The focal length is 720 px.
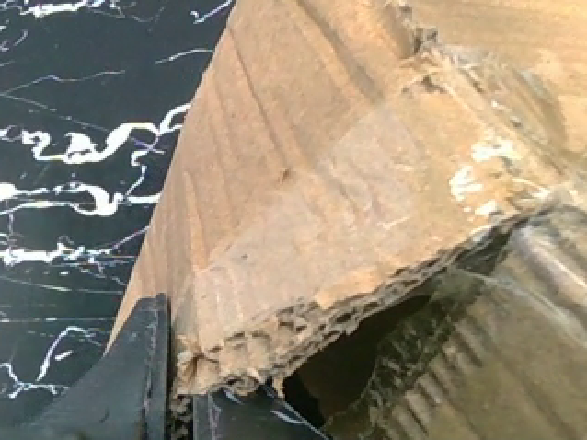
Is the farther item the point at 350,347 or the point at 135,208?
the point at 135,208

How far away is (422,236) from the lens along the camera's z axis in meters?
0.083

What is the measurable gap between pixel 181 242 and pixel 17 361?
344mm

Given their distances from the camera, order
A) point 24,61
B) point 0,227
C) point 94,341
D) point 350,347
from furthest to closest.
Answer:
point 24,61 > point 0,227 > point 94,341 > point 350,347

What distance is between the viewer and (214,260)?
0.351 feet

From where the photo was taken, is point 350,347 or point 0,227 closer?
point 350,347

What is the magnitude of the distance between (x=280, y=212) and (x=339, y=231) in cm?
1.2

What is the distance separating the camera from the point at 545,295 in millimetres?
80

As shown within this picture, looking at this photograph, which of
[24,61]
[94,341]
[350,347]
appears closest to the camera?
[350,347]

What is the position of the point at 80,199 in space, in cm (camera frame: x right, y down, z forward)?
(-13.9, -1.3, 45.4)

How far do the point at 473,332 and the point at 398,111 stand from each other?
1.09 inches

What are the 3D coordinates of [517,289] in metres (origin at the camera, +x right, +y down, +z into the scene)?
(0.024, 0.008, 0.082)

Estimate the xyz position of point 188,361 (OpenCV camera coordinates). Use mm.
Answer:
(-15, 20, 99)

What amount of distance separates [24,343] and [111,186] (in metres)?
0.113

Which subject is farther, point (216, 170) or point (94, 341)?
point (94, 341)

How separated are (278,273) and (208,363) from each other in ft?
0.052

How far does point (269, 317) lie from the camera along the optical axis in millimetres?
92

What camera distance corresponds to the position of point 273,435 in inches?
3.09

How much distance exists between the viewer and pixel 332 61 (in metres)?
0.100

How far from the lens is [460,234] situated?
0.080m

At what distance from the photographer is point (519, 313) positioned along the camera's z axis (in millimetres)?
82

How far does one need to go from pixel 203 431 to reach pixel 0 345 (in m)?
0.387

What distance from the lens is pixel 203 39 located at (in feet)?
1.590
